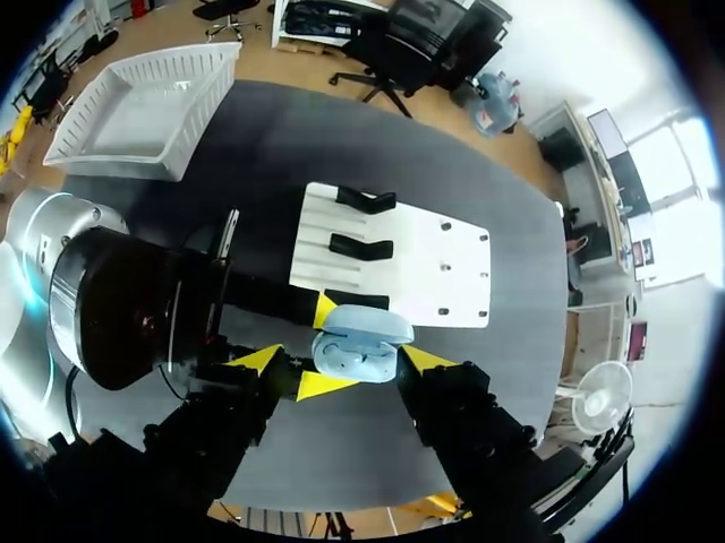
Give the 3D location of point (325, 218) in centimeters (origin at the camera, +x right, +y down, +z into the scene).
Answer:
(-2.8, -5.3, 28.1)

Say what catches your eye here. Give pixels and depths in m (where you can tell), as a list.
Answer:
- flat white plate [442, 266]: 0.315 m
- dark table [284, 148]: 0.292 m
- white slatted plastic box [148, 108]

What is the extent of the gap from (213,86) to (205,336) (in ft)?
1.081

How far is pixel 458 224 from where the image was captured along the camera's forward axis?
336mm

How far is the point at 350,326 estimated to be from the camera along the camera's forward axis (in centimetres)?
11.3

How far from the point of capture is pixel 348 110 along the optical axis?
33.2cm

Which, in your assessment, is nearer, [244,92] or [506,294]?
[244,92]

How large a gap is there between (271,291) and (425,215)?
0.260m

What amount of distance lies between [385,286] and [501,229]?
26.7 cm

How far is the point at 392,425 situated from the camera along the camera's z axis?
0.870 feet

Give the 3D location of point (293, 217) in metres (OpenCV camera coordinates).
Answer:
(-0.066, -0.055, 0.280)

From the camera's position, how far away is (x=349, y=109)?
0.333 m

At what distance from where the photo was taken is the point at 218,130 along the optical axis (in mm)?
270

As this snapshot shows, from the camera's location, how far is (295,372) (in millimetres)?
122

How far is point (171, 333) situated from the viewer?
0.100 metres

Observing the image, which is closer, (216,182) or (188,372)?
(188,372)

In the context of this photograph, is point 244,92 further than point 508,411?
No
